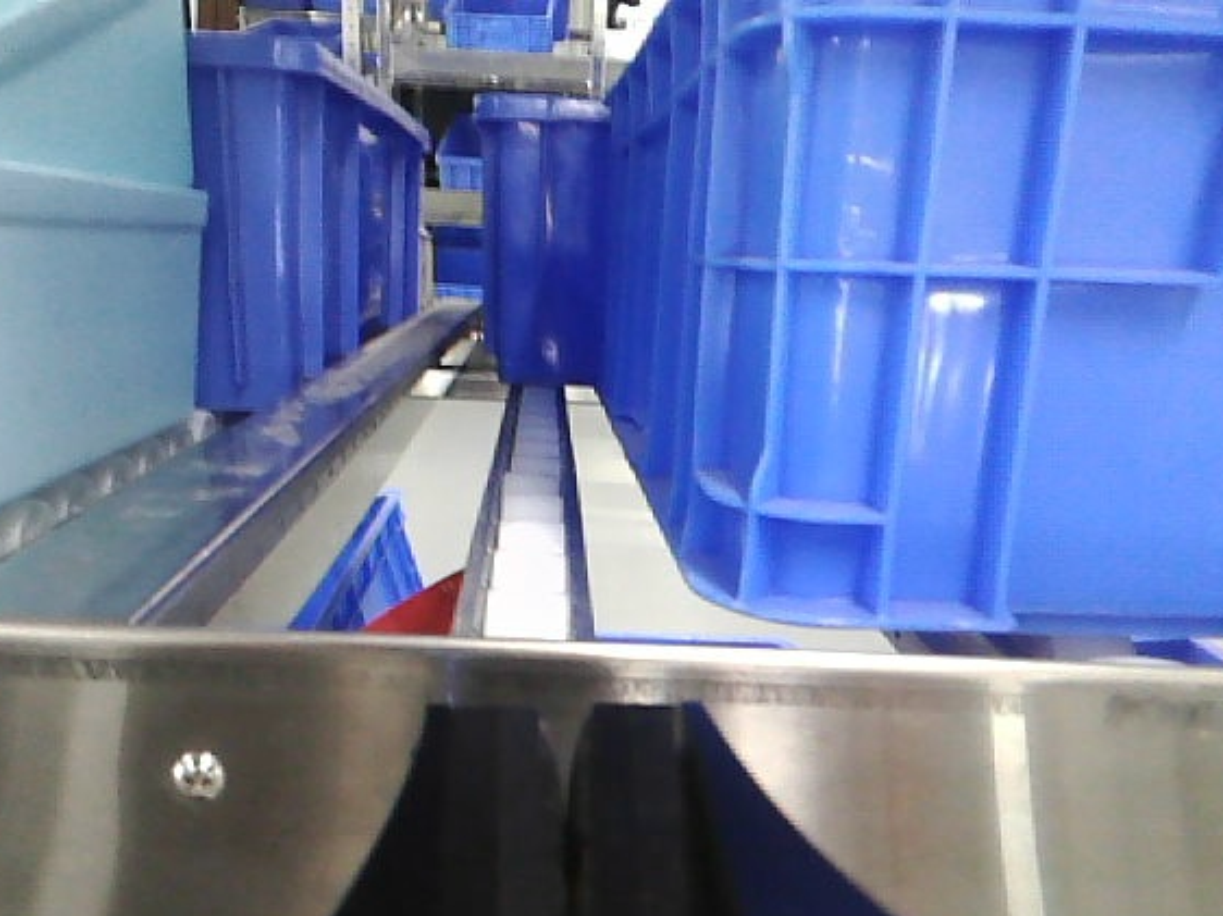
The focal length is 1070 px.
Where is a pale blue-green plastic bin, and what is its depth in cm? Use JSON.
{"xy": [29, 299], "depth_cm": 33.8}
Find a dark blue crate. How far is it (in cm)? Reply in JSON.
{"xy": [930, 381], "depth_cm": 25.0}
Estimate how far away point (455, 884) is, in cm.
7.9
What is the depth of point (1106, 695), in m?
0.20
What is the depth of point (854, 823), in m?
0.20
